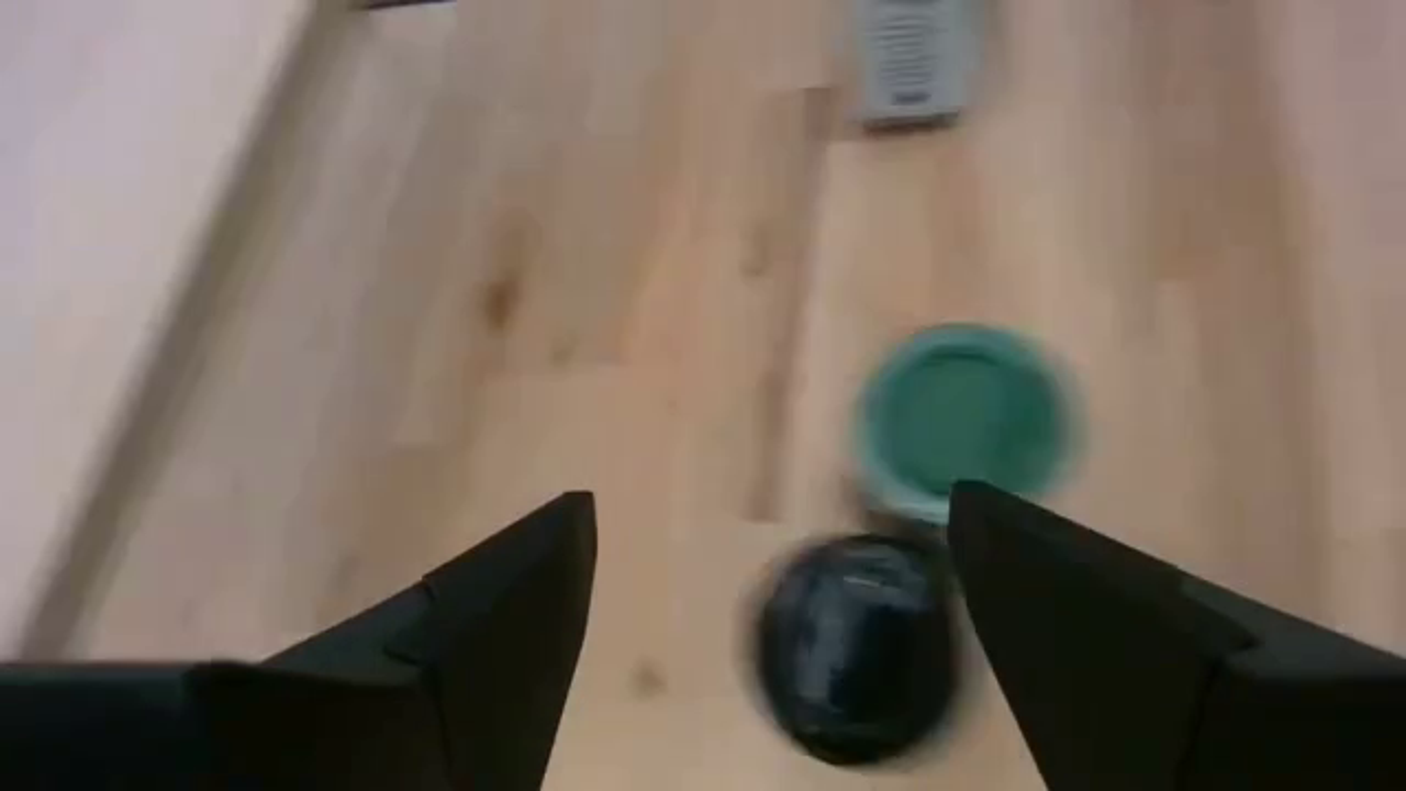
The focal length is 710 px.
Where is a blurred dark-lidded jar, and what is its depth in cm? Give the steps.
Pixel: (857, 644)
Endpoints: (755, 656), (955, 642)
Apparent size = sqrt((955 - 755)^2 + (656 - 642)^2) = 200 px
True size: about 3.8 cm
Depth = focal length * true size / apparent size = 710 * 3.8 / 200 = 13.5 cm
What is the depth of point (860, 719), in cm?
13.0
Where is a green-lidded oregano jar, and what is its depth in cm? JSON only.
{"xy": [967, 418], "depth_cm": 14.4}
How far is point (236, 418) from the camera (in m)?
0.337
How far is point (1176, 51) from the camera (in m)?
0.280
